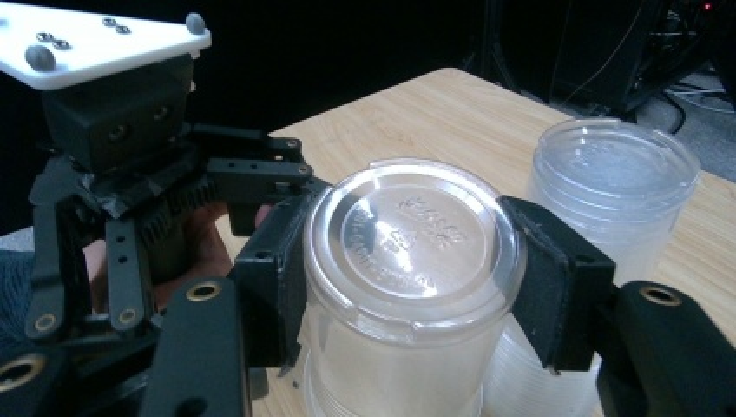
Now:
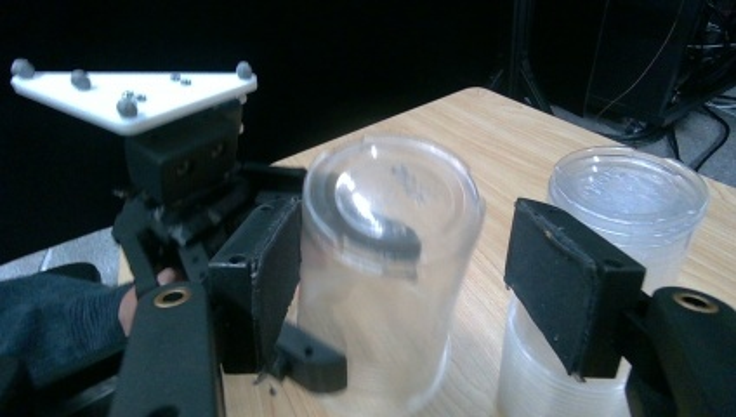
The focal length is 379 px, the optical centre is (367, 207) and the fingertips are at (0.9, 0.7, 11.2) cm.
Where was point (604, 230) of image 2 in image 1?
[592, 204]
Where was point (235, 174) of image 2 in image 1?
[182, 138]
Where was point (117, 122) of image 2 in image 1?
[29, 73]
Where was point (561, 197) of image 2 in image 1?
[548, 170]
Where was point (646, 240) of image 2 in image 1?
[635, 215]
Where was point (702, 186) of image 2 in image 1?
[691, 159]
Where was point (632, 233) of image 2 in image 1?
[621, 207]
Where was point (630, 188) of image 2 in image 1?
[619, 160]
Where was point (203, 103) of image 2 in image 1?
[145, 58]
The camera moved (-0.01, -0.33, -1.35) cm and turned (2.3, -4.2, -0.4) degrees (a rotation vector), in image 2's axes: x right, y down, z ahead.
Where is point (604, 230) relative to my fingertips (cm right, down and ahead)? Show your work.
Same point in image 1: (592, 204)
Lens distortion: small
With the camera's turn undone = (592, 204) rotated by (-2.3, 4.2, 0.4) degrees = (631, 221)
Shift in x = 631 − 604 = 27 px
Pixels from centre = 631 − 367 = 264 px
Depth = (focal length × move right − pixels from centre × move ahead) / shift = (379 × (-0.01) − 264 × (-1.35)) / 27 = (-3.79 − (-356.4)) / 27 = 352.61 / 27 = 13.1 cm
Right of the camera = (x − centre x) × depth / focal length = (604 − 367) × 13.1 / 379 = 8.2 cm
Down from the camera = (y − centre y) × depth / focal length = (230 − 207) × 13.1 / 379 = 0.8 cm
Offset = (right, down, depth) − fingertips = (8.2, 0.8, 13.1) − (0.9, 0.7, 11.2) = (7.3, 0.1, 1.9) cm
Between the fingers? no
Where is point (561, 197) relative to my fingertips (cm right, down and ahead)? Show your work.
Same point in image 1: (548, 170)
Lens distortion: small
With the camera's turn undone = (548, 170) rotated by (-2.3, 4.2, 0.4) degrees = (583, 186)
Shift in x = 583 − 561 = 22 px
Pixels from centre = 583 − 367 = 216 px
Depth = (focal length × move right − pixels from centre × move ahead) / shift = (379 × (-0.01) − 216 × (-1.35)) / 22 = (-3.79 − (-291.6)) / 22 = 287.81 / 22 = 13.1 cm
Right of the camera = (x − centre x) × depth / focal length = (561 − 367) × 13.1 / 379 = 6.7 cm
Down from the camera = (y − centre y) × depth / focal length = (197 − 207) × 13.1 / 379 = -0.3 cm
Offset = (right, down, depth) − fingertips = (6.7, -0.3, 13.1) − (0.9, 0.7, 11.2) = (5.8, -1.0, 1.9) cm
Between the fingers? no
